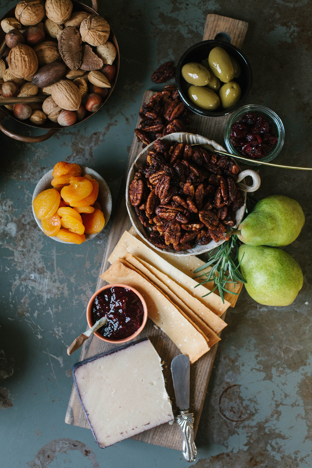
Are the camera and the ceramic bowl of candied pecans at pixel (184, 195) separated by more than 0.54 meters?
1) No
2) Yes
1

What distance is the cheese knife from the camera at?
1) 0.274 meters
2) 0.163 meters
3) 0.461 meters
3

which one closer to camera, point (18, 281) or the black ceramic cup?
1) the black ceramic cup
2) point (18, 281)
1

How far back from the lens is point (80, 42)?
1) 0.864 meters
2) 1.702 meters
3) 0.438 meters
4) 0.222 meters
3

At what distance from the camera does the white ceramic bowl at pixel (143, 159) appear?
1) 0.213 meters
2) 0.423 meters
2

